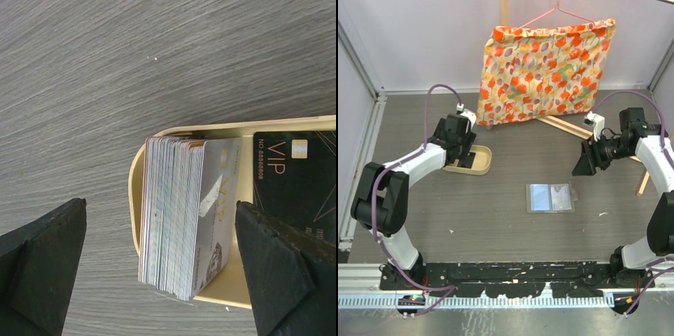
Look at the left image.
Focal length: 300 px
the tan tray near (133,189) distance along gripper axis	3.0 cm
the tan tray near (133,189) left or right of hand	Left
